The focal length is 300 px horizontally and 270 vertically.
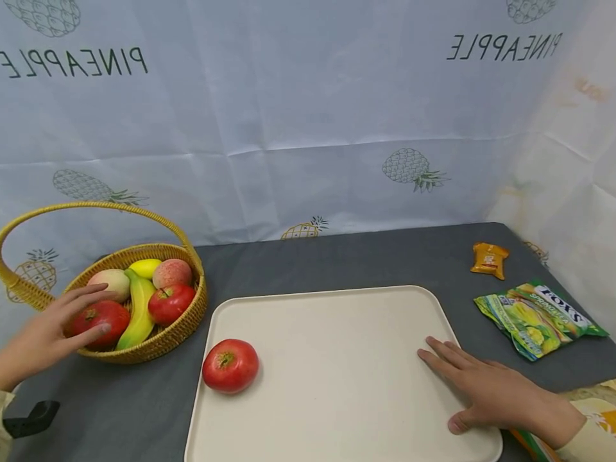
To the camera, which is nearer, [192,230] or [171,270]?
[171,270]

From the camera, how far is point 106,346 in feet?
1.534

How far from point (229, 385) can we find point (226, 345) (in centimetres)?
6.1

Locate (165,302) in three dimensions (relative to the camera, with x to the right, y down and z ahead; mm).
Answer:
(-245, 136, 506)

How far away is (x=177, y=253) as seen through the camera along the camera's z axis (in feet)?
2.043

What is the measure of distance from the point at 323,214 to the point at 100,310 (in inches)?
18.63

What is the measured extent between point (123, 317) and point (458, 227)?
30.62 inches

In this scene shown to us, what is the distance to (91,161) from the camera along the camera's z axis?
0.515m

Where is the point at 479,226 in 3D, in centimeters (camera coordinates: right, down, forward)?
(44.1, -1.2, 76.0)

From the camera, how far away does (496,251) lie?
0.649m

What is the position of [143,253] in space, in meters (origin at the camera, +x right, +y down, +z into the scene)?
(-0.352, 0.054, 0.632)

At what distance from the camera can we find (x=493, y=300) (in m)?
0.554

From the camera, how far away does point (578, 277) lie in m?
0.532

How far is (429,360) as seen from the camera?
0.472 m

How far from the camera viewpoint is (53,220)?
2.031 feet

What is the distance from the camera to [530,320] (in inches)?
20.00

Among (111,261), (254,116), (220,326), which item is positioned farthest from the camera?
(111,261)

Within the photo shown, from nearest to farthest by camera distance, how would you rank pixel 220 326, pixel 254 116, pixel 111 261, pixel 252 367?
pixel 252 367 → pixel 254 116 → pixel 220 326 → pixel 111 261

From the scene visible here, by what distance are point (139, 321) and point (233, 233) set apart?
0.913 feet

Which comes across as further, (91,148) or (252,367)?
(91,148)

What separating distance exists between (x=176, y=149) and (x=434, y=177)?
0.512 metres

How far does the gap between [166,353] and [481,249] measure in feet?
2.218

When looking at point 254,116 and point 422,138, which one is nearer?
point 254,116
